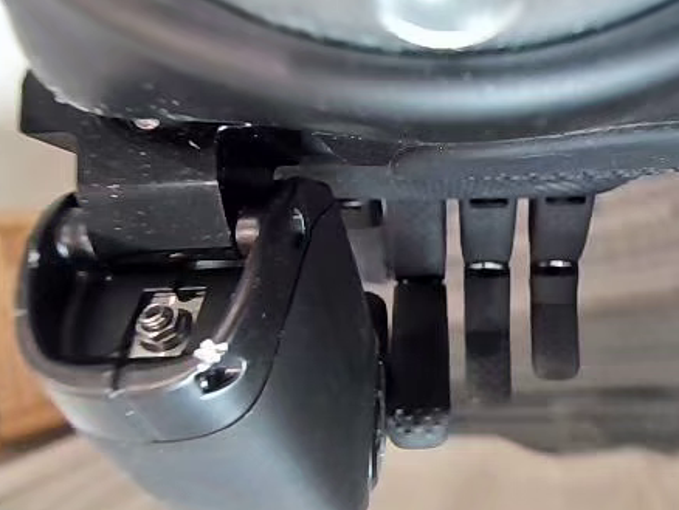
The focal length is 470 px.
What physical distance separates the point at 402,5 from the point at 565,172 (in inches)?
1.44

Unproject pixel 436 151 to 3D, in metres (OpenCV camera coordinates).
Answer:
(0.013, -0.014, 0.064)

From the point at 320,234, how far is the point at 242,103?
0.077 feet

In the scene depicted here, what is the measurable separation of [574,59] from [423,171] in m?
0.03

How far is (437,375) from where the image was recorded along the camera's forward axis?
0.12m

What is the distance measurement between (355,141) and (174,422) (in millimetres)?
41

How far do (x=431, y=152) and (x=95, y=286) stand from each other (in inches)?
1.81

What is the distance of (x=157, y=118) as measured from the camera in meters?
0.05

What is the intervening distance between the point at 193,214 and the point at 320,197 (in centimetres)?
1.8

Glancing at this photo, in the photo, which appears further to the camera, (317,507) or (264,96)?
(317,507)

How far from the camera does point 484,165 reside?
0.07 m

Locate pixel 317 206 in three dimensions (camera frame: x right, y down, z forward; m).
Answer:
(-0.003, -0.007, 0.067)

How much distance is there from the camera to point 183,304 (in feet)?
0.19

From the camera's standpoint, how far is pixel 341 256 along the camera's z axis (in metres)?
0.07

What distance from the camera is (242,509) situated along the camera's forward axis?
6.6 centimetres

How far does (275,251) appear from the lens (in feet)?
0.19

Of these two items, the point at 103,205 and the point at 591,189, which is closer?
the point at 103,205

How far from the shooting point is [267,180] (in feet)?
0.21

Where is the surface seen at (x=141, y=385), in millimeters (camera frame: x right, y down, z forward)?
(-20, 13, 52)

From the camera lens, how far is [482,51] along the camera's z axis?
4.2 centimetres
